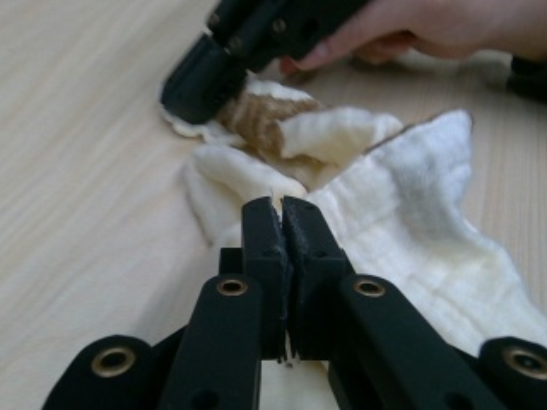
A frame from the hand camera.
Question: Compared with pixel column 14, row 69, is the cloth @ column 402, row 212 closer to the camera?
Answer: yes

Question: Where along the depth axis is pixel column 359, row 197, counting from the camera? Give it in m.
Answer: 0.129 m

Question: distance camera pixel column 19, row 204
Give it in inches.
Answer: 6.2 in

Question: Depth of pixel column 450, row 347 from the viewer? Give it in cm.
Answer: 5.7 cm

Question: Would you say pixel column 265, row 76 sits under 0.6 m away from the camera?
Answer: yes

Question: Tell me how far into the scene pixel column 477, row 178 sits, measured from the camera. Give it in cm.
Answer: 20.9 cm

